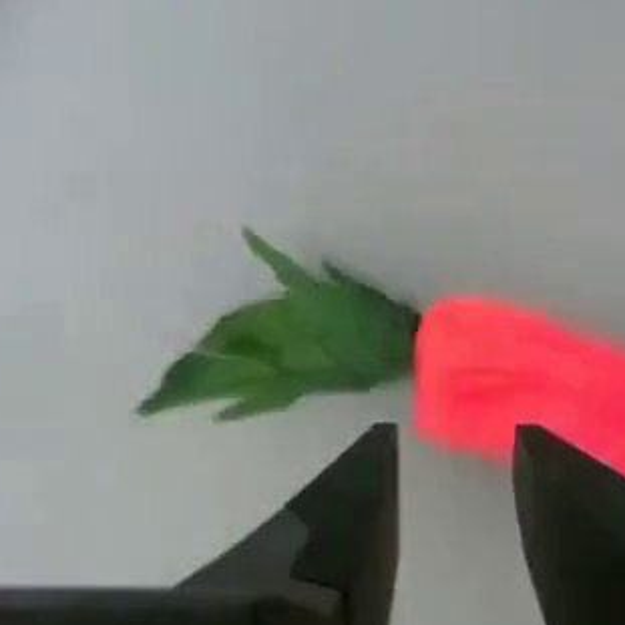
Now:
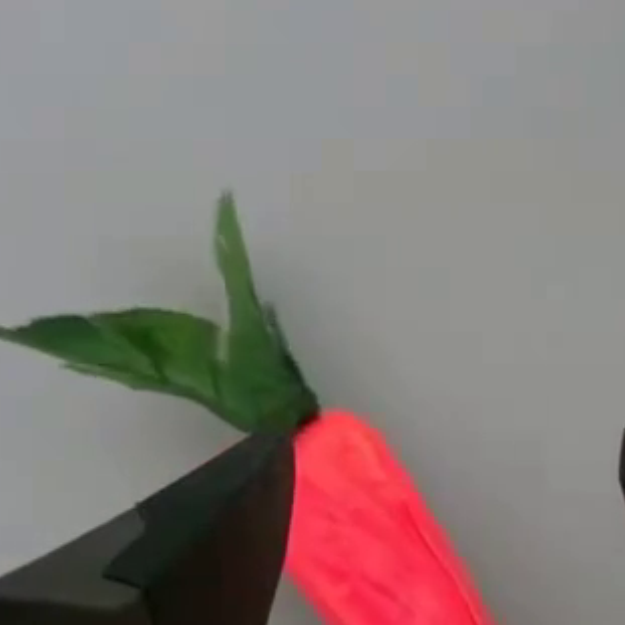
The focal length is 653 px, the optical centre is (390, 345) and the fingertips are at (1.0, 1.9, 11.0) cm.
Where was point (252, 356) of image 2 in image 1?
[339, 307]
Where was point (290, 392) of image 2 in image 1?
[386, 318]
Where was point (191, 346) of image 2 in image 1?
[289, 329]
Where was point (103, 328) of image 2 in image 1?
[212, 353]
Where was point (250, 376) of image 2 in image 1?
[349, 324]
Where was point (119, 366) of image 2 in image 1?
[247, 380]
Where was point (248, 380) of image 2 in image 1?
[350, 328]
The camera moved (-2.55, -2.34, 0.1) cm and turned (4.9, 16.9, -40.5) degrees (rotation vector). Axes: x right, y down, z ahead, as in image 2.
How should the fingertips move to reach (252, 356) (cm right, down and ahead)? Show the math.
Same point in image 1: (339, 307)
Lens distortion: small
Without the rotation = (339, 307) rotated by (-4.9, -16.9, 40.5) degrees = (173, 264)
Disparity in y = 264 - 356 = -92 px
Pixels from centre = 264 - 345 = -81 px
Depth = (focal length · move down - pixels from centre · move ahead) / disparity = (653 · (-2.34) - (-81) · 0.1) / (-92) = (-1528.02 - (-8.1)) / (-92) = -1519.92 / (-92) = 16.5 cm
Right of the camera = (x - centre x) · depth / focal length = (252 - 390) · 16.5 / 653 = -3.5 cm
Down from the camera = (y - centre y) · depth / focal length = (356 - 345) · 16.5 / 653 = 0.3 cm
Offset = (right, down, depth) - fingertips = (-3.5, 0.3, 16.5) - (1.0, 1.9, 11.0) = (-4.5, -1.6, 5.5) cm
If I closed now, would that point be between the fingertips? no
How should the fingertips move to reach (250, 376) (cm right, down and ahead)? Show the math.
Same point in image 1: (349, 324)
Lens distortion: small
Without the rotation = (349, 324) rotated by (-4.9, -16.9, 40.5) degrees = (169, 285)
Disparity in y = 285 - 376 = -91 px
Pixels from centre = 285 - 345 = -60 px
Depth = (focal length · move down - pixels from centre · move ahead) / disparity = (653 · (-2.34) - (-60) · 0.1) / (-91) = (-1528.02 - (-6)) / (-91) = -1522.02 / (-91) = 16.7 cm
Right of the camera = (x - centre x) · depth / focal length = (250 - 390) · 16.7 / 653 = -3.6 cm
Down from the camera = (y - centre y) · depth / focal length = (376 - 345) · 16.7 / 653 = 0.8 cm
Offset = (right, down, depth) - fingertips = (-3.6, 0.8, 16.7) - (1.0, 1.9, 11.0) = (-4.6, -1.1, 5.7) cm
If I closed now, would that point be between the fingertips? no
